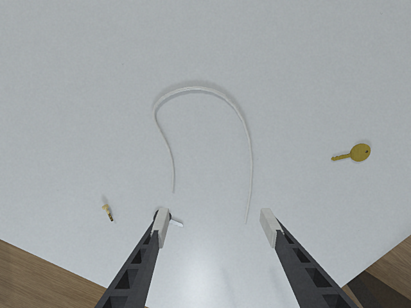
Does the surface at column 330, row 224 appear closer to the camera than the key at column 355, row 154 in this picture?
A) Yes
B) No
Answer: B)
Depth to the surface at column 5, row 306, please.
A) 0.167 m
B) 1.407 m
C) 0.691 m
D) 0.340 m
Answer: B)
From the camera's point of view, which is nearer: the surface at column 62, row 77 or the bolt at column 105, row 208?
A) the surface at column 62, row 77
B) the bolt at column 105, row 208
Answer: A)
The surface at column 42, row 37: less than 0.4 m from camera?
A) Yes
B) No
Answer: A)
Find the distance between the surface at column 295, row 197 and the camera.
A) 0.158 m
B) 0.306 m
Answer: B)
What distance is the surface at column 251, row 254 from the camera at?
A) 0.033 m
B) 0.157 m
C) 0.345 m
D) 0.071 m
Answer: C)
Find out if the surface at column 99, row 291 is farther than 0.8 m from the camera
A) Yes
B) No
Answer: A)
